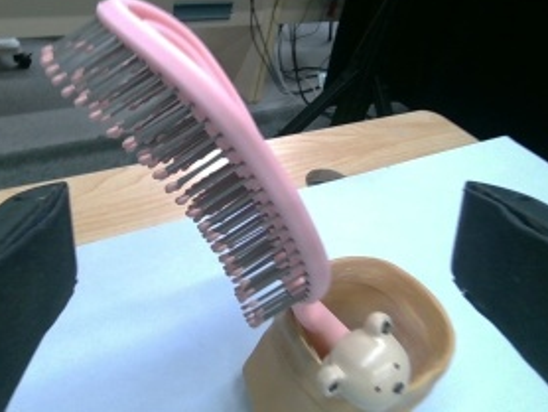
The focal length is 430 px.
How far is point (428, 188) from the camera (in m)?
0.405
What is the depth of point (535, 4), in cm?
101.6
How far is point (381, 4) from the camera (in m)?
1.289
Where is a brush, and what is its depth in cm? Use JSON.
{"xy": [137, 71], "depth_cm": 10.1}
